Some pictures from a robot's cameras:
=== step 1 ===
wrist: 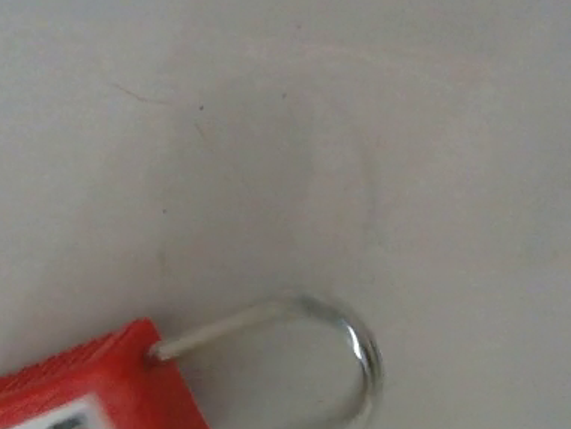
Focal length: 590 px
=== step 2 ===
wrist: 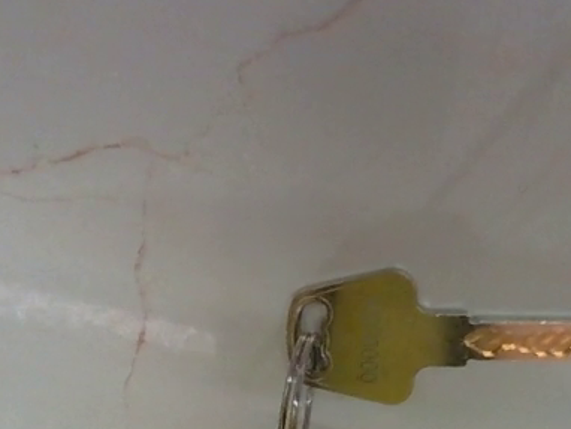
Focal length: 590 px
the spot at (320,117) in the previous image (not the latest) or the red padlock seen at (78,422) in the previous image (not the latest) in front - The red padlock seen at (78,422) in the previous image (not the latest)
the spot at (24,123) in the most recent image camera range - 3.9 inches
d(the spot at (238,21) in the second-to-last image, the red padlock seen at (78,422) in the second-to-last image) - 3.3 inches
